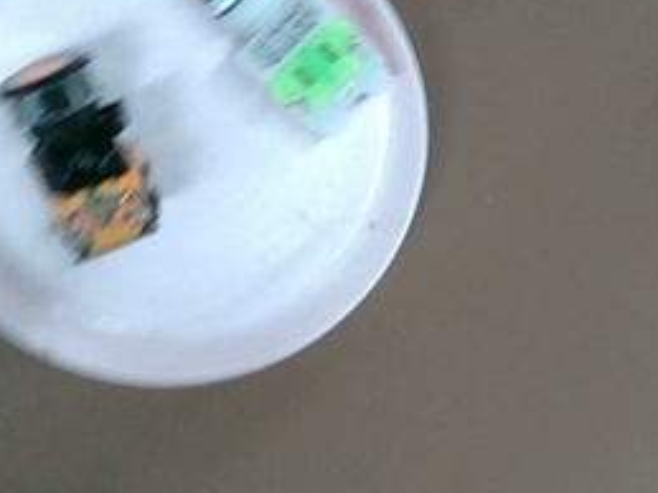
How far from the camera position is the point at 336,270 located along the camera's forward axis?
1.282 feet

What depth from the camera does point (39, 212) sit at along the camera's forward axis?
0.370 meters

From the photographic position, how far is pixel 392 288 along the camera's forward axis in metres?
0.403

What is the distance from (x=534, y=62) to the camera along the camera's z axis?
377mm

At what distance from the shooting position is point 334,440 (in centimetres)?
42.5

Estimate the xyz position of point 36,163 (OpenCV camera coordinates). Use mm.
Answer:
(-100, -29, 338)

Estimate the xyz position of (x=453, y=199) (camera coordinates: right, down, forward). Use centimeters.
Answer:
(5.0, -1.9, 39.3)

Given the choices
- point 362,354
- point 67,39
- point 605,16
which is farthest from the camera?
point 362,354

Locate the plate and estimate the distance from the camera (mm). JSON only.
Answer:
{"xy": [229, 257], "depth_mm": 388}

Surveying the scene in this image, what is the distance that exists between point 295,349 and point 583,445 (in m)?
0.147

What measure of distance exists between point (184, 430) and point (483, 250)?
0.144 metres

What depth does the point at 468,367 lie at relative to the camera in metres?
0.422

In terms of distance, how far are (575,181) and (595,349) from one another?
0.257 ft

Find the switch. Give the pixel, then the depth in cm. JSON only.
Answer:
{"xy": [82, 166], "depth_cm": 33.8}

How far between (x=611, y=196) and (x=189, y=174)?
6.76 inches

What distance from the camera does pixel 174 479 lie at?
1.378 feet

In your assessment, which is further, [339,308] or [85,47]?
[339,308]

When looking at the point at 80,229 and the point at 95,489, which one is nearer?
the point at 80,229

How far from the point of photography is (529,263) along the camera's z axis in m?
0.408
